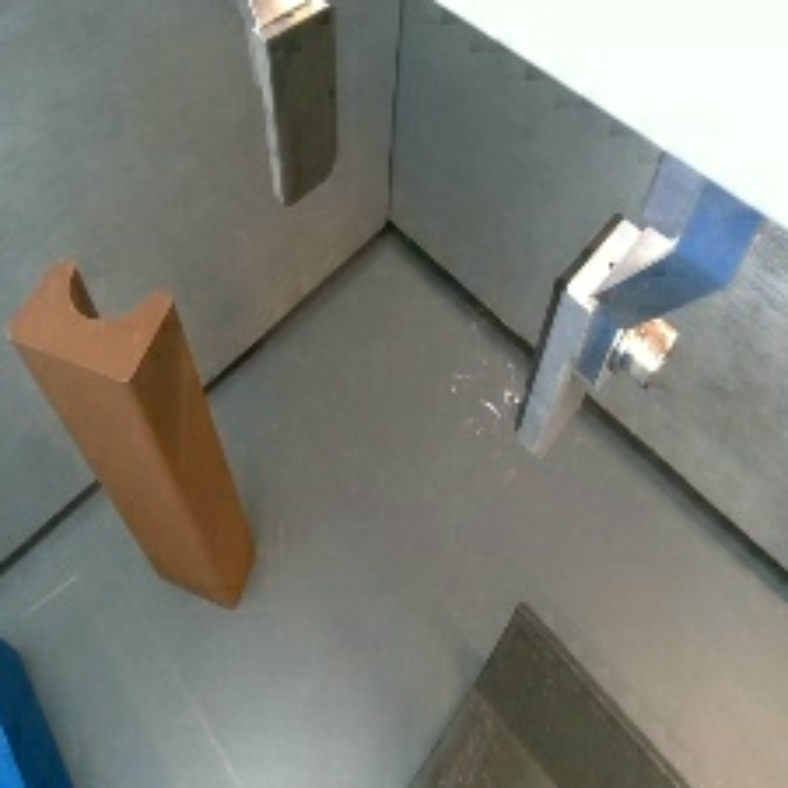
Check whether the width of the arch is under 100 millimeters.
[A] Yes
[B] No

[A]

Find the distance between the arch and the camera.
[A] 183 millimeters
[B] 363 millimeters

[A]

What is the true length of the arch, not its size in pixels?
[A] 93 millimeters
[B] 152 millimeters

[B]

